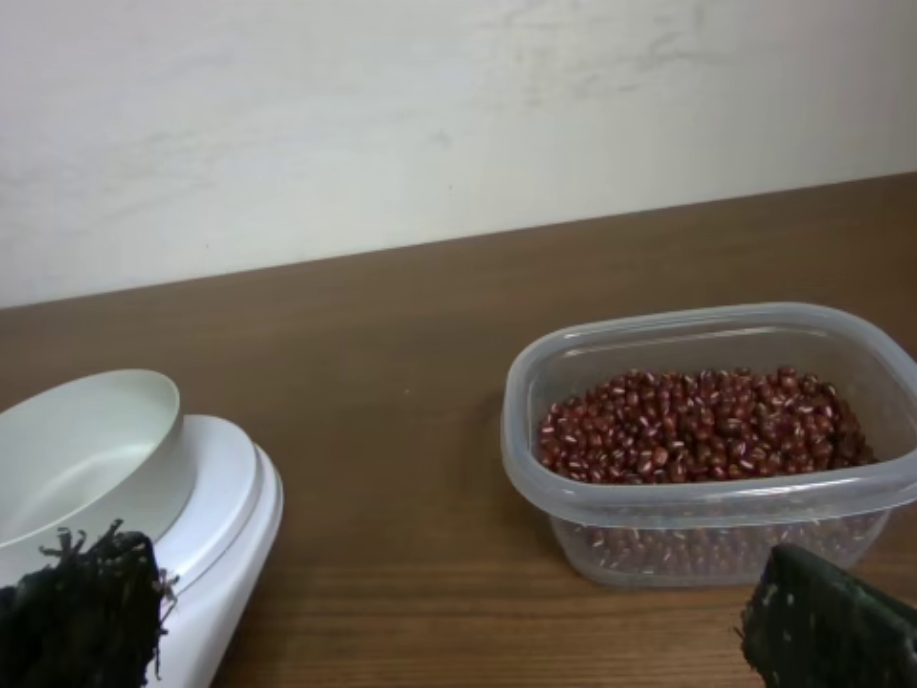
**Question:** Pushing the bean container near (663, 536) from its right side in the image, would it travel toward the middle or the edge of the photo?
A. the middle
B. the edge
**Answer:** A. the middle

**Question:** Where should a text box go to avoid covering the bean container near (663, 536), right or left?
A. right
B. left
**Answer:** B. left

